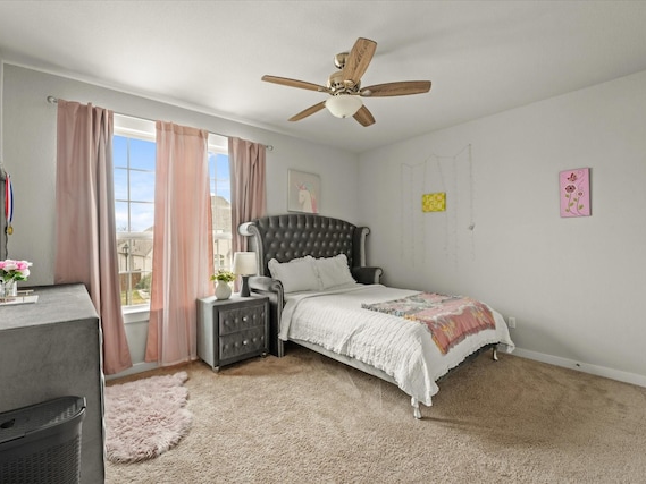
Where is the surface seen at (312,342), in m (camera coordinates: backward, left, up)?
(-3.08, 0.10, -0.95)

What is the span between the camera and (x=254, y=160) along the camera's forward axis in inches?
152

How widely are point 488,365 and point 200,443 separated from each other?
2629 mm

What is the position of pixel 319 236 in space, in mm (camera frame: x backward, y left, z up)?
(-4473, 51, 75)

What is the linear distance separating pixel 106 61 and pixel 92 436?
2612mm

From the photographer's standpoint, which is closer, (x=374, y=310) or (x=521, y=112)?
(x=374, y=310)

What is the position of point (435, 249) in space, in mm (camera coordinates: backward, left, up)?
(-4215, -1421, -102)

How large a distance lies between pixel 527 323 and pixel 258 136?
3654mm

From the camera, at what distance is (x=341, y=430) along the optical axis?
7.02 feet

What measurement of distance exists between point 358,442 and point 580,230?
281 cm

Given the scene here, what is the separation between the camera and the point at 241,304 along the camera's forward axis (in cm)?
321

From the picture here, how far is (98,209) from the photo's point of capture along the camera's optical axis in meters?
2.79

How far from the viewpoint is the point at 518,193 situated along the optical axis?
3.53 m

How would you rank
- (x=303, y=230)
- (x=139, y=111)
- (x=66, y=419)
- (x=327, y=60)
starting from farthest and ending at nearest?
1. (x=303, y=230)
2. (x=139, y=111)
3. (x=327, y=60)
4. (x=66, y=419)

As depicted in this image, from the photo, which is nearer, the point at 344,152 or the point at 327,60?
the point at 327,60

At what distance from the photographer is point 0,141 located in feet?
7.94

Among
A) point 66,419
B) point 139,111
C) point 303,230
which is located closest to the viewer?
point 66,419

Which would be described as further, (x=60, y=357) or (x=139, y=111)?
(x=139, y=111)

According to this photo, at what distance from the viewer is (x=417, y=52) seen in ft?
8.08

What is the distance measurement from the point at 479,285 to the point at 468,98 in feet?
6.63

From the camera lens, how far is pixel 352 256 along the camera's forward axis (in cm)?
488

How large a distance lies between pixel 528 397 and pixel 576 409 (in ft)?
0.95

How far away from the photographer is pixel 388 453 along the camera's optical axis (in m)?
1.91
